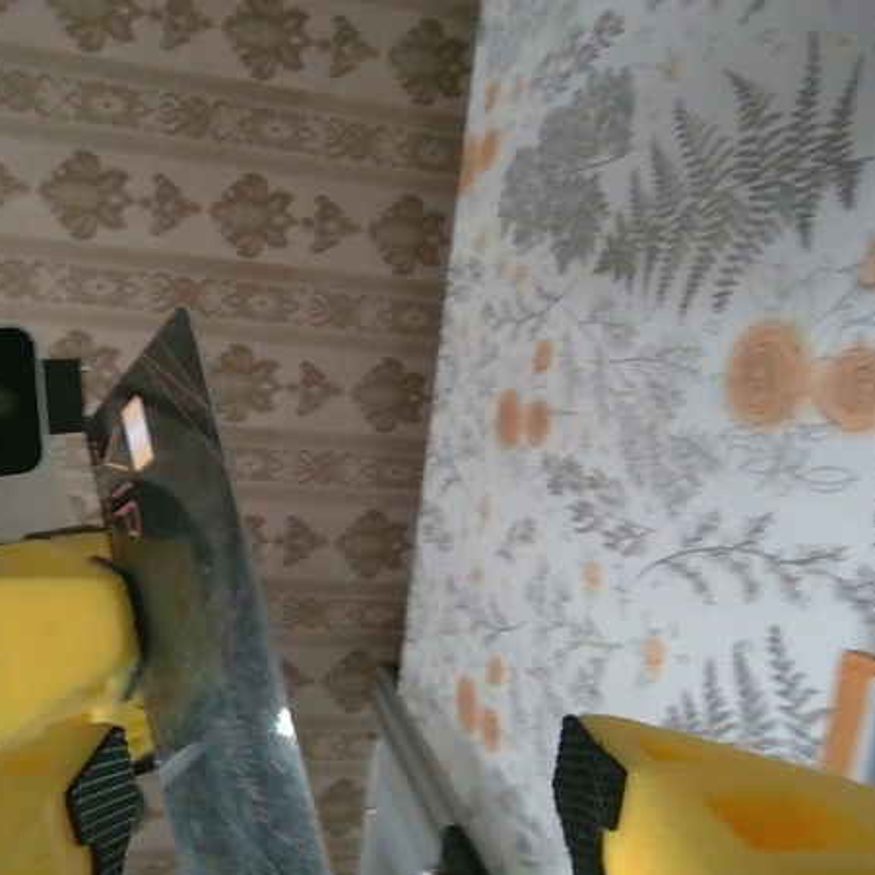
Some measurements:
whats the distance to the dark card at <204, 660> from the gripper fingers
33 mm
